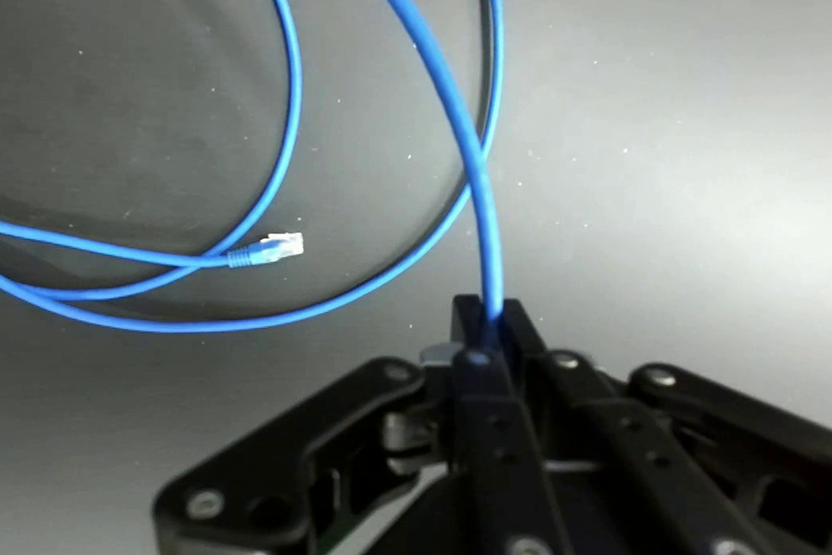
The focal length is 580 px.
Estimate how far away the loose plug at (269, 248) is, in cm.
32.3
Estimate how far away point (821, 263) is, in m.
0.40
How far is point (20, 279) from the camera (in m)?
0.31
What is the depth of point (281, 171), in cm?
32.1
